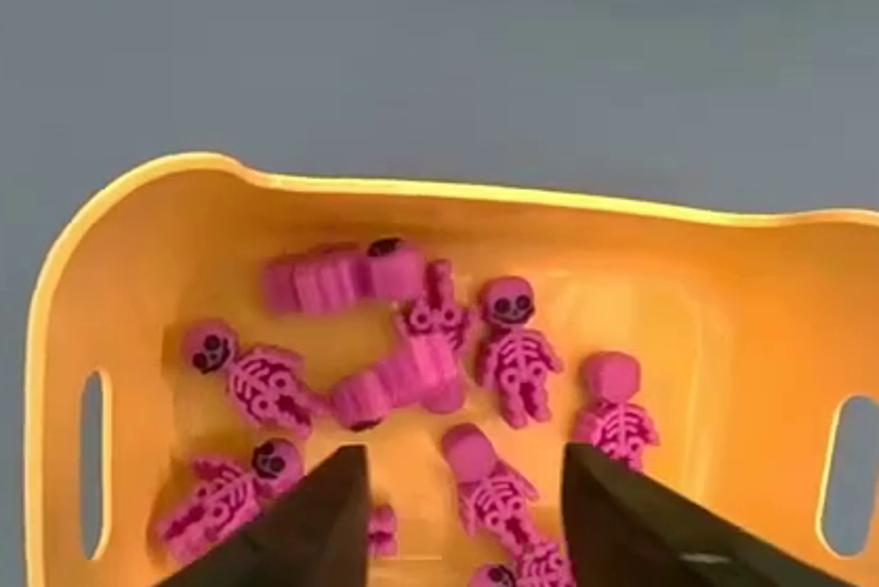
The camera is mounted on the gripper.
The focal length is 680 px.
- fingertip move to the yellow tray seen at column 789, row 312 (m): right: 0.071; up: 0.016; forward: 0.044
